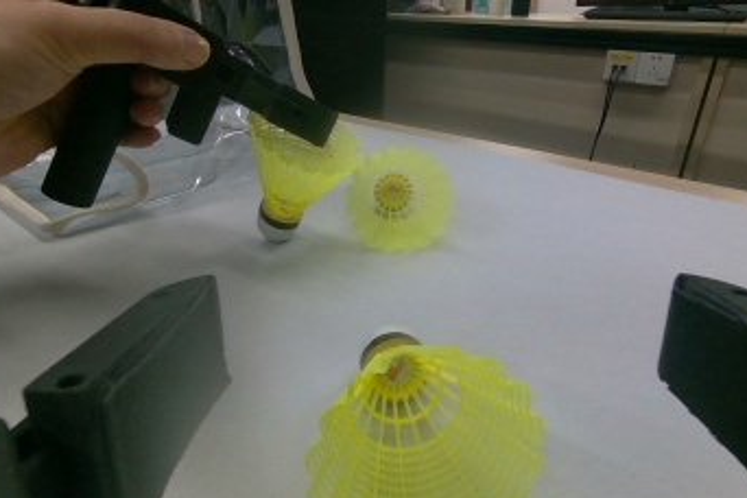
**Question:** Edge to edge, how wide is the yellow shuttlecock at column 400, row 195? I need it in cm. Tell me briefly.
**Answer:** Close to 6.3 cm.

